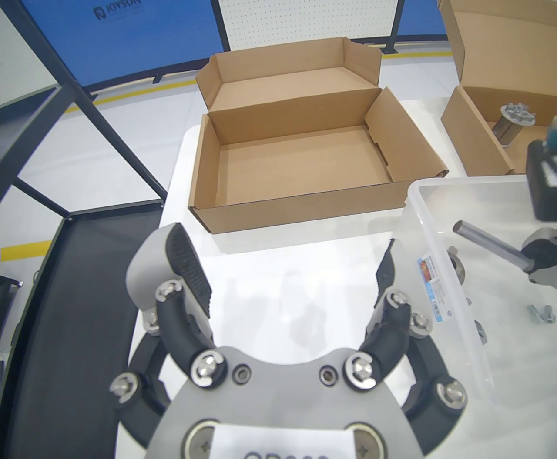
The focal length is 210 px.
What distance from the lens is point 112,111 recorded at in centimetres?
157.3

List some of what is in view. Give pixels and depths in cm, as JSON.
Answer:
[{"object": "white table", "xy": [243, 248], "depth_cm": 29.8}]

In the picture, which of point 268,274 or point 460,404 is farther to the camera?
point 268,274

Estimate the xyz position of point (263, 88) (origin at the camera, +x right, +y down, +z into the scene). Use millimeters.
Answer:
(-21, -310, 441)

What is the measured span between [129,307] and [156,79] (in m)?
2.076

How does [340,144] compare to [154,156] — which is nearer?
[340,144]

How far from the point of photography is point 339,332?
23.4 centimetres

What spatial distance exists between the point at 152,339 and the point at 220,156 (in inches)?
13.95

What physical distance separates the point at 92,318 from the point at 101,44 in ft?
7.184

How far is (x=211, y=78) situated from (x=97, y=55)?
203.6 cm

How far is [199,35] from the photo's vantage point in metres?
1.521

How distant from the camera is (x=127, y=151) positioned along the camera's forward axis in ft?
1.436

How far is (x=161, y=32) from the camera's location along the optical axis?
1.479 metres

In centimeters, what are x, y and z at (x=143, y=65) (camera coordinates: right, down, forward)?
(-107.6, -138.5, 163.6)

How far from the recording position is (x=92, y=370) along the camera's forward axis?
0.380m

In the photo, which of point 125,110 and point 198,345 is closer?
point 198,345

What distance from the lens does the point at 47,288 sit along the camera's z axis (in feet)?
1.616

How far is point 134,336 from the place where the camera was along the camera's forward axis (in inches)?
10.13
